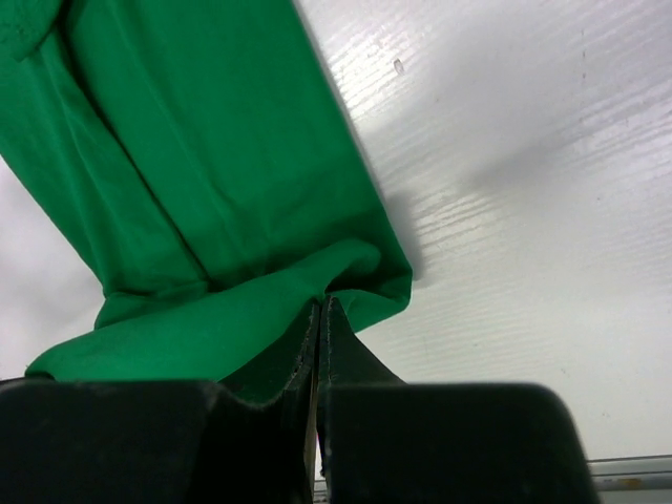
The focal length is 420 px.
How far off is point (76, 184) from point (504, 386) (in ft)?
0.95

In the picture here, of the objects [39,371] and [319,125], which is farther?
[39,371]

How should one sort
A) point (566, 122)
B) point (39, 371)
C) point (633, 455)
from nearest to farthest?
point (566, 122) → point (633, 455) → point (39, 371)

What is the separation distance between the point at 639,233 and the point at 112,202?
0.903 ft

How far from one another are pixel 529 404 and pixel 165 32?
0.22m

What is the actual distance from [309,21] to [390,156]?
0.07 m

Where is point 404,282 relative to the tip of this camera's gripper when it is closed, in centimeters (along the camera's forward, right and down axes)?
(6.4, 3.9, -0.5)

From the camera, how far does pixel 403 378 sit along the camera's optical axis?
254 millimetres

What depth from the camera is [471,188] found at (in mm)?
185

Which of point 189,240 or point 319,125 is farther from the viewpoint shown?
point 189,240

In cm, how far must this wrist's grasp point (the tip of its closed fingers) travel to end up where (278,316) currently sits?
6.8

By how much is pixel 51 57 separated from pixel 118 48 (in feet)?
0.12

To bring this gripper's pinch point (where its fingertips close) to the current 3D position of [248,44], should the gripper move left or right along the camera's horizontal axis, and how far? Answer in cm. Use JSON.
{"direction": "left", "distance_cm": 3.5}

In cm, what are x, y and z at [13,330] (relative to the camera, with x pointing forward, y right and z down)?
(40.9, -32.4, 7.5)

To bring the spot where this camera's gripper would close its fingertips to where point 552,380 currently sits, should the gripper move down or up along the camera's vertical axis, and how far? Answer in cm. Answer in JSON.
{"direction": "down", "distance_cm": 4.7}

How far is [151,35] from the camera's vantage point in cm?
19.4

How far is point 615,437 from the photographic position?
8.74 inches

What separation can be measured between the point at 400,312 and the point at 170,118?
0.16 meters

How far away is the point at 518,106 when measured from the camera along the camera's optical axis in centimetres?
16.3

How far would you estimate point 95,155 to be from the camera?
0.765 ft

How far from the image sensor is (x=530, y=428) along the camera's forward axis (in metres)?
0.03

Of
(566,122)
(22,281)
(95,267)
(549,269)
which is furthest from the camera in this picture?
(22,281)

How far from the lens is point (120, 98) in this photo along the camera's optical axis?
22.1cm

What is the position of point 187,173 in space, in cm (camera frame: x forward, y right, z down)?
(22.5, -8.2, -4.4)

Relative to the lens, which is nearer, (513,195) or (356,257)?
(513,195)

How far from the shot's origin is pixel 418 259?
212 millimetres

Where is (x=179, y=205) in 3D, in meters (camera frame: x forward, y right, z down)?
(0.240, -0.092, -0.029)
